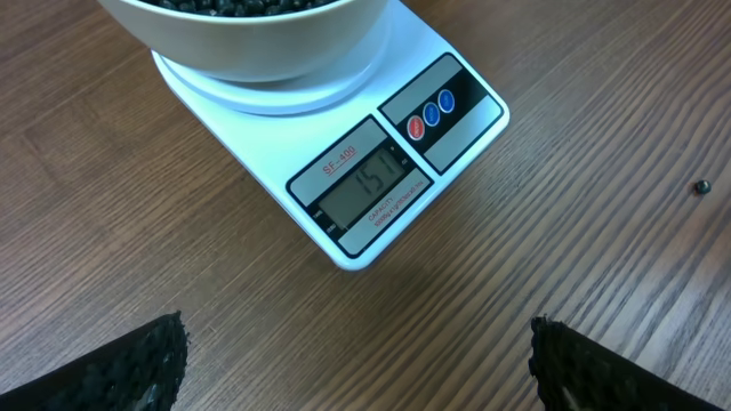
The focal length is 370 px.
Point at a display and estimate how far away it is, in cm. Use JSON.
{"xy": [369, 182], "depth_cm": 21.0}
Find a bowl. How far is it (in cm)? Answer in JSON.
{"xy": [272, 47], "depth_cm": 14.8}
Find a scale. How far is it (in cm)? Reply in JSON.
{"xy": [356, 137], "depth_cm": 21.4}
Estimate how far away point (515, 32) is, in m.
0.284
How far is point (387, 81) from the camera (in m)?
0.226
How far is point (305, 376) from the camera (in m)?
0.194
